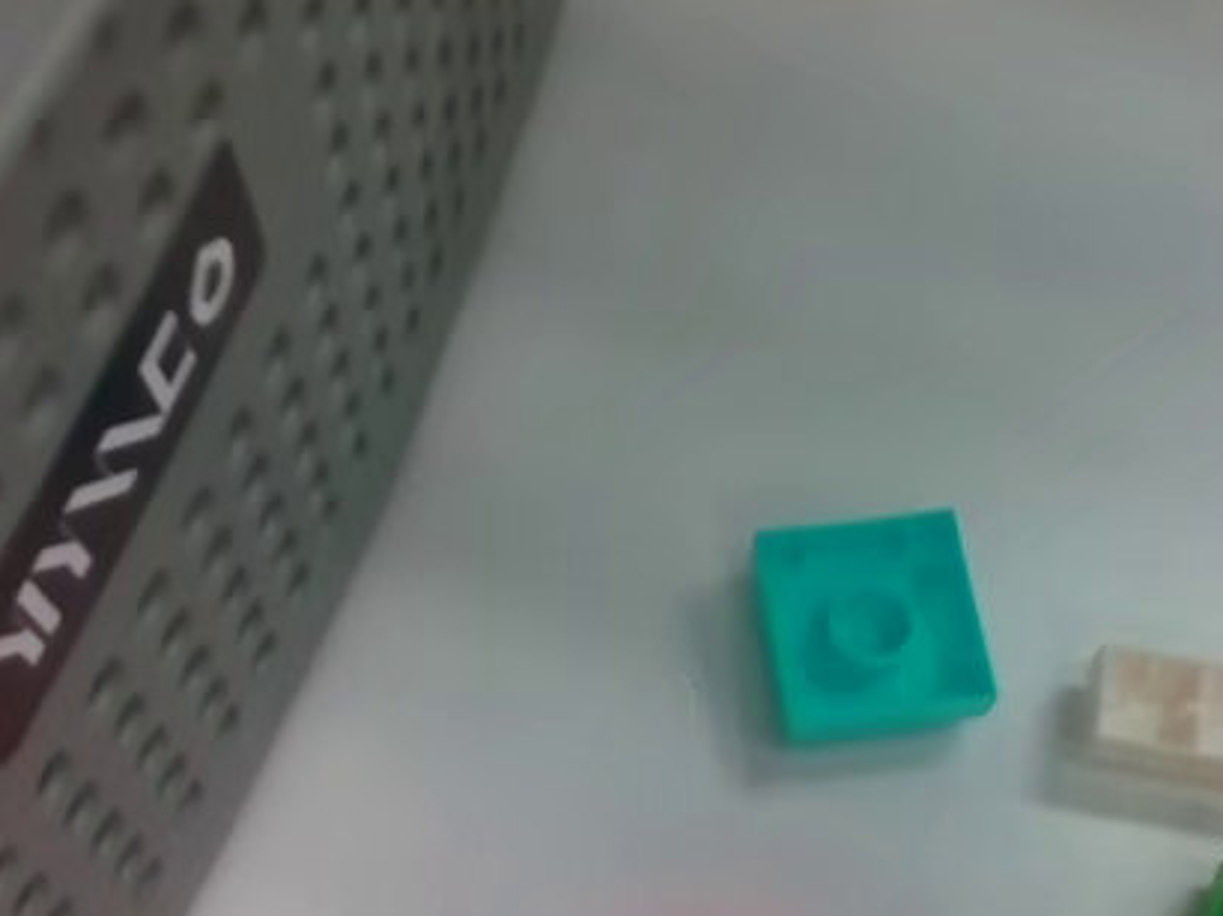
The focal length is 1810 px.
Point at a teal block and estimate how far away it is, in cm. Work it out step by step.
Location: (872, 625)
Opposite edges: (854, 520), (890, 738)
Size in pixels = √((890 - 854)² + (738 - 520)²) = 221 px
True size ≈ 3.4 cm
Depth = focal length · true size / size in pixels = 1810 · 3.4 / 221 = 27.8 cm
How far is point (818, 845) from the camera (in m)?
0.265
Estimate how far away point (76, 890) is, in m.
0.192
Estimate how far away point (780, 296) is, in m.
0.296
